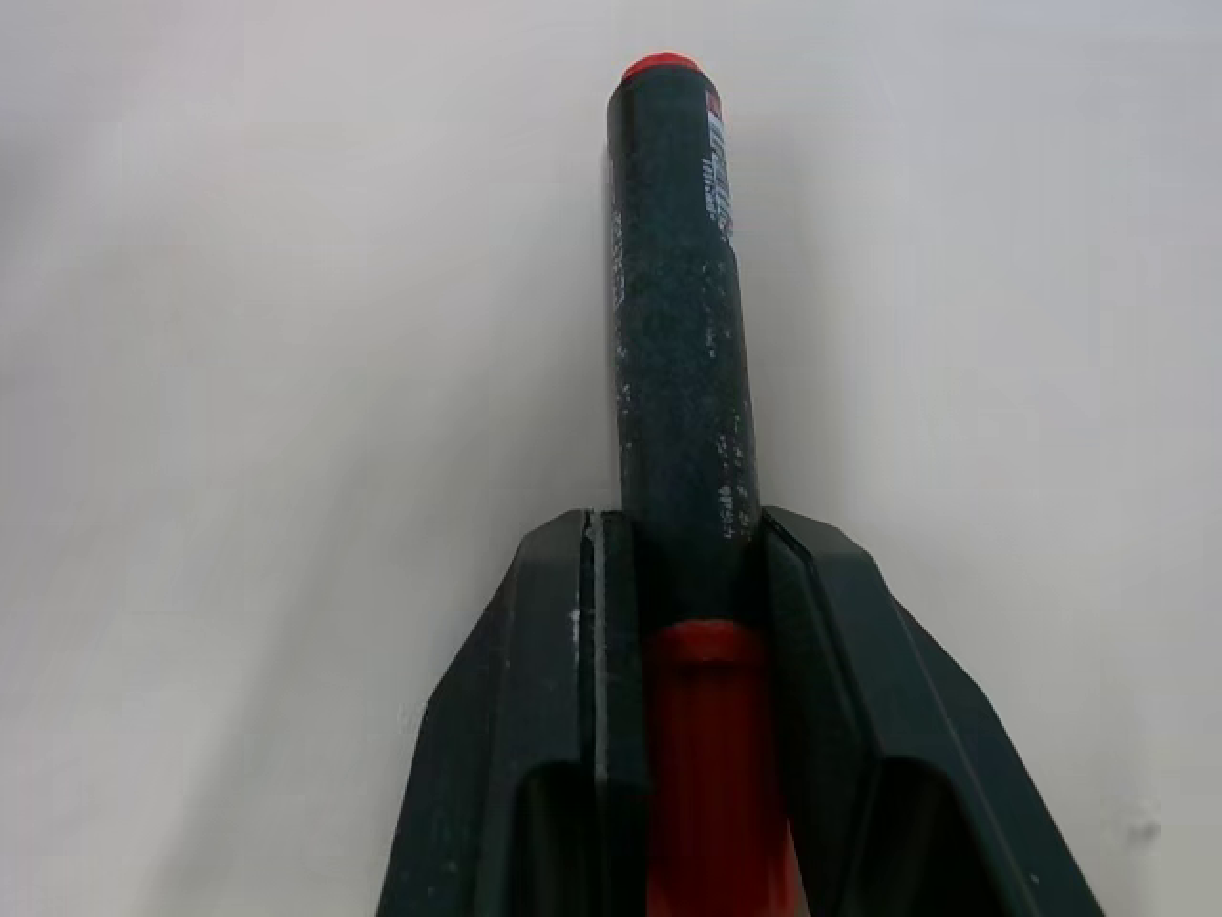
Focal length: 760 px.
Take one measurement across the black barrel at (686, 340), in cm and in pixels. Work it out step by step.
Actual size: about 1.6 cm
Endpoints: (615, 347), (744, 336)
Apparent size = sqrt((744 - 615)^2 + (347 - 336)^2) = 129 px
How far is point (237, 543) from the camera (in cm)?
10.1
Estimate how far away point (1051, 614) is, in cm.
9.4
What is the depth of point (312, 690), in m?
0.092
